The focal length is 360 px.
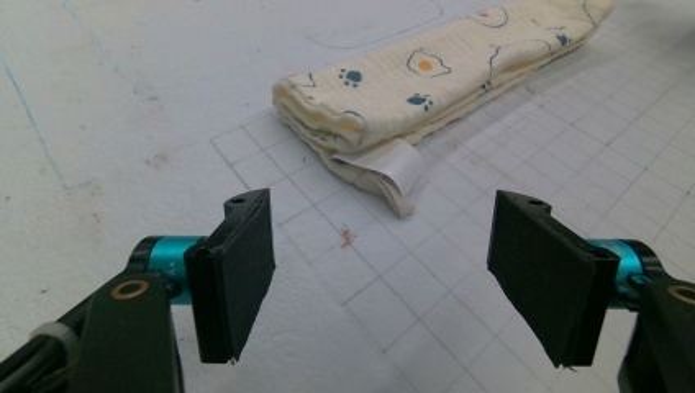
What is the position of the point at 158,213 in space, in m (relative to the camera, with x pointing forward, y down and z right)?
(0.166, 0.008, -0.089)

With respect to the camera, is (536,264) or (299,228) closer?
(536,264)

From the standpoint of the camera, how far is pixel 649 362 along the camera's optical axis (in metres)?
0.060

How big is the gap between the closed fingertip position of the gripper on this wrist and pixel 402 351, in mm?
58

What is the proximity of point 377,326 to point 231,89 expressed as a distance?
17.4 centimetres

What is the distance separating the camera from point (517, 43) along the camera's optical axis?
25.7cm

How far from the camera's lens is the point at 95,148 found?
0.618ft

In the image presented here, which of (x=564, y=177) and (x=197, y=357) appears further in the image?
(x=564, y=177)

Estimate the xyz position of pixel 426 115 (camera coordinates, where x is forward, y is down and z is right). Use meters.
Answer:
(0.198, -0.045, 0.044)

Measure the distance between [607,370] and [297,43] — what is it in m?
0.270

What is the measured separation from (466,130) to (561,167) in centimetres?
5.9

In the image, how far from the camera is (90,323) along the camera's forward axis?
53 mm

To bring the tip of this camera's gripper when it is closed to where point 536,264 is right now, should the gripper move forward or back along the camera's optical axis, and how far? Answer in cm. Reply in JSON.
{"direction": "back", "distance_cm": 3.1}

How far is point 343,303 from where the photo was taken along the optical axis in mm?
146

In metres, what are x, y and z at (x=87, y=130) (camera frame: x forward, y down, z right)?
(0.196, -0.037, -0.144)

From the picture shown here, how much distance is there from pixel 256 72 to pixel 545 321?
22.7 centimetres

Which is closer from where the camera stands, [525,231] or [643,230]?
[525,231]

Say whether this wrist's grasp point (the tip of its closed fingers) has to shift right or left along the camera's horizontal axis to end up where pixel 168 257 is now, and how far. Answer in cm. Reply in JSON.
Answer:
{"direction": "left", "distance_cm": 4.7}

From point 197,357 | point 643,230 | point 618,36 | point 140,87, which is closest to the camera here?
point 197,357

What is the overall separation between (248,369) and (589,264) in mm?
113

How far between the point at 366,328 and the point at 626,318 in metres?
0.114

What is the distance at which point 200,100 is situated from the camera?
220 millimetres

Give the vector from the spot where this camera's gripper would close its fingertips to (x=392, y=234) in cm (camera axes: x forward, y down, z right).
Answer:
(5.6, 1.1, 1.2)

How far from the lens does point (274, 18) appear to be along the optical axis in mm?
296

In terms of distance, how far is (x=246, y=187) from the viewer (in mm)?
180

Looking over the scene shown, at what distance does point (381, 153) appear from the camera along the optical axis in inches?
7.18

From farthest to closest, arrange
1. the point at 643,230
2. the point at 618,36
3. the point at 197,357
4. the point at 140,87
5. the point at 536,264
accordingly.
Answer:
the point at 618,36
the point at 140,87
the point at 643,230
the point at 197,357
the point at 536,264
